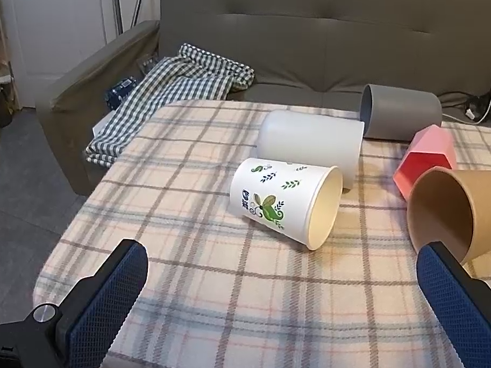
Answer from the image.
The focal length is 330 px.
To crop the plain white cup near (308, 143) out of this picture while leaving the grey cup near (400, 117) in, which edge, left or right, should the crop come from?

left

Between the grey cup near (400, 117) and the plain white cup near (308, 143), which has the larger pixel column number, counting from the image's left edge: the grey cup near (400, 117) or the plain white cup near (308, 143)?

the grey cup

